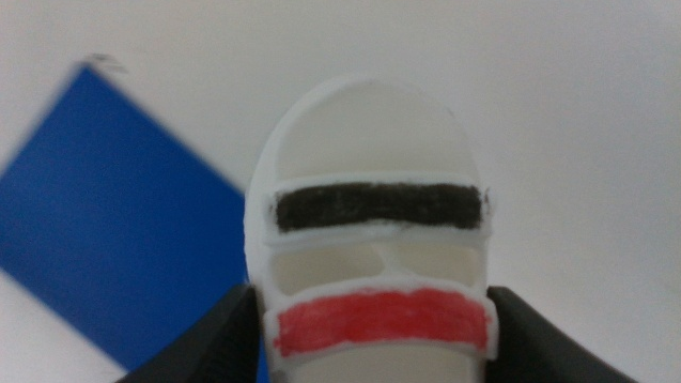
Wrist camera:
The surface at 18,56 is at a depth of 215 mm.
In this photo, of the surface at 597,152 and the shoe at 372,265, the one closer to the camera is the shoe at 372,265.
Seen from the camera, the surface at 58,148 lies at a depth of 217 mm.
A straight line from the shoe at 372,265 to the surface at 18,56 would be 208 mm long.
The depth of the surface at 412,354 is 91 mm.
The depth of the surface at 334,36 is 215 mm.
